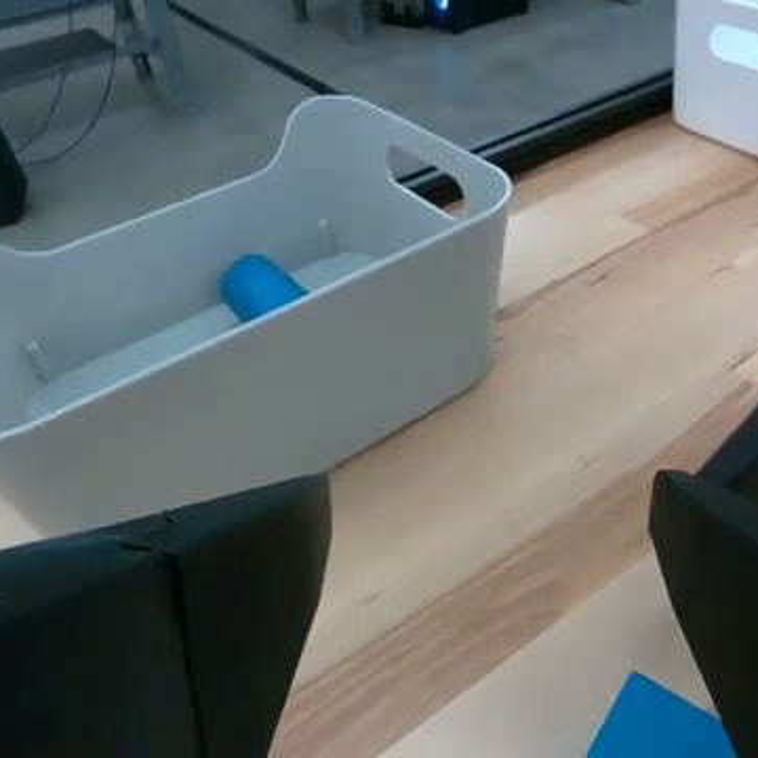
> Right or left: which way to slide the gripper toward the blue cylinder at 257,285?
Left, no doubt.
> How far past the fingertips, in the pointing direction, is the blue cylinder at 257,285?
It's 21.3 cm.
